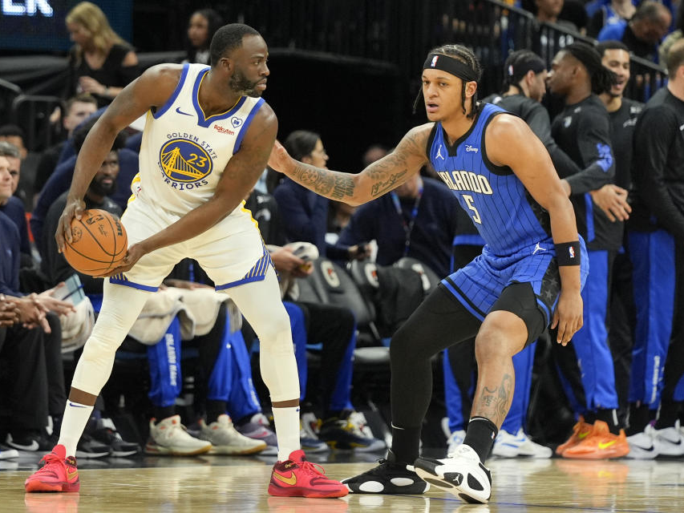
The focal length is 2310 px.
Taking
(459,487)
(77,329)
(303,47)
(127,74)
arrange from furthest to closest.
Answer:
1. (303,47)
2. (127,74)
3. (77,329)
4. (459,487)

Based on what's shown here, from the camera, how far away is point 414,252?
16990mm

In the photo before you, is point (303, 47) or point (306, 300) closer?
point (306, 300)

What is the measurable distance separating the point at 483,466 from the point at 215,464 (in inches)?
162

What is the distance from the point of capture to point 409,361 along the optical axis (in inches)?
386

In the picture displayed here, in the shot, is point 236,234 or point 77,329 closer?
point 236,234

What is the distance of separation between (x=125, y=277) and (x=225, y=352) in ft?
15.7

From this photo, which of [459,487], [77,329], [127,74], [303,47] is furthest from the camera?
[303,47]

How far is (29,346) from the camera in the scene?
43.5 ft

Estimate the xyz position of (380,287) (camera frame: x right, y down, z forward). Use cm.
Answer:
(27, 22, 1651)

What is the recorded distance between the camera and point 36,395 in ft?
43.5

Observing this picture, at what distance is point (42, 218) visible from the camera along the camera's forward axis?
1551 centimetres

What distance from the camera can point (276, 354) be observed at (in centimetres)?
962

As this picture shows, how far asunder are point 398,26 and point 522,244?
47.8 feet

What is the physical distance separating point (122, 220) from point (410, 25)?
14.4 meters

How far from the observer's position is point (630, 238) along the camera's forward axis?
15.5 meters

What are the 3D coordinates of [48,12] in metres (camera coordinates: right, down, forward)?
(-2.84, -2.36, 22.35)

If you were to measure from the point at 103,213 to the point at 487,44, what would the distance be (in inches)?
527

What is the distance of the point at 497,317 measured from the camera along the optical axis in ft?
29.8

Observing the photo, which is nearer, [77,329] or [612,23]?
[77,329]

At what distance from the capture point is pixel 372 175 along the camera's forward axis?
1035cm

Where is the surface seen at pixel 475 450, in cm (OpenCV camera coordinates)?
(51, 74, 880)

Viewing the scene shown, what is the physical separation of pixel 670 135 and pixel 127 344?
3795mm
